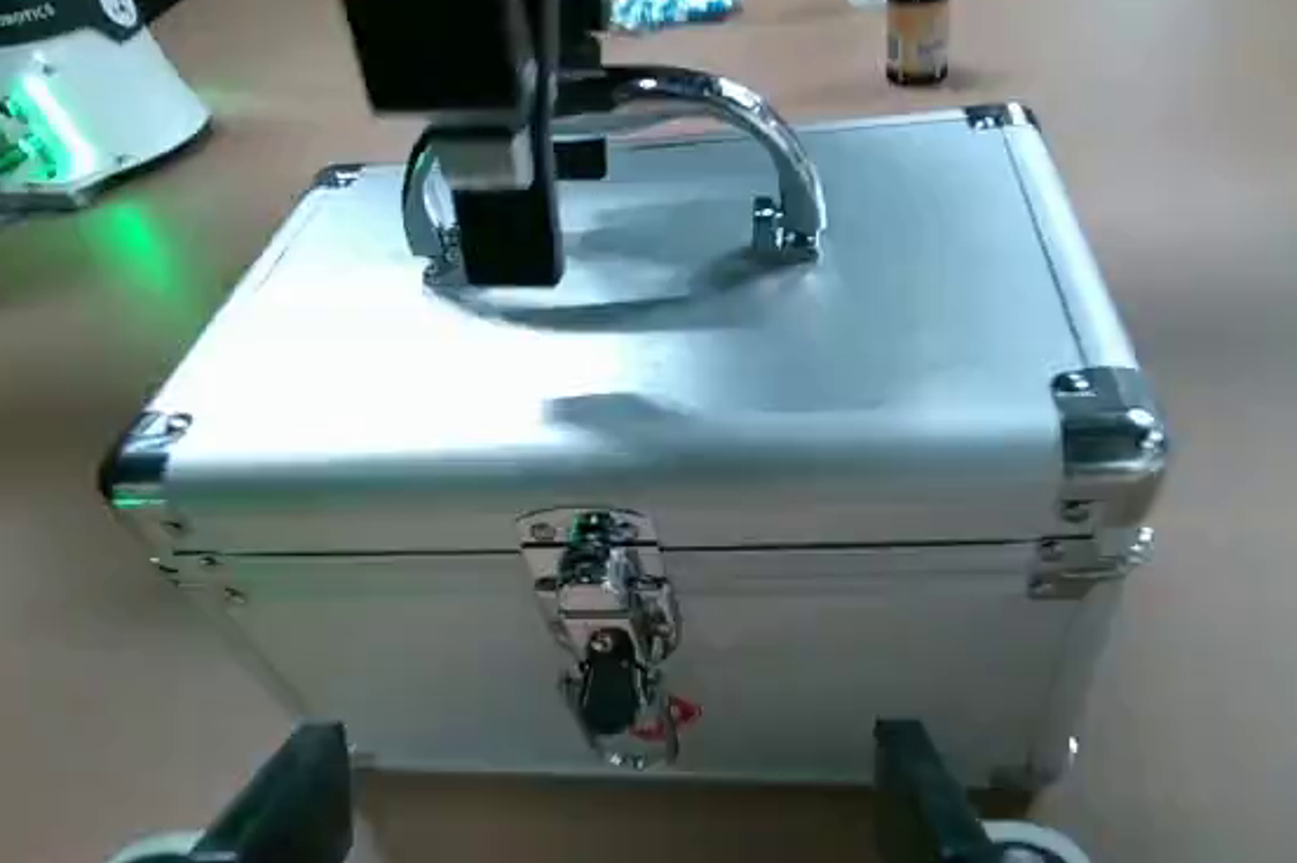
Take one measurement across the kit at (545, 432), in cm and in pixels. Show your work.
Real span: about 23.7 cm
Endpoints: (136, 422), (1165, 449)
Span in pixels = sqrt((1165 - 136)^2 + (449 - 422)^2) = 1029 px
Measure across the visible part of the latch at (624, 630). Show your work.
Real span: about 3.1 cm
Endpoints: (563, 648), (678, 616)
Span in pixels = sqrt((678 - 563)^2 + (648 - 616)^2) = 119 px
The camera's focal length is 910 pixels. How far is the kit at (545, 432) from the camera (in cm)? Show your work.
Distance = focal length * real span / span in pixels = 910 * 23.7 / 1029 = 21.0 cm
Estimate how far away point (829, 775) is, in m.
0.279
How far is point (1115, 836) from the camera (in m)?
0.268
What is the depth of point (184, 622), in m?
0.384
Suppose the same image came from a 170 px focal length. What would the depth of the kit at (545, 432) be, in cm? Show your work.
Distance = focal length * real span / span in pixels = 170 * 23.7 / 1029 = 3.9 cm
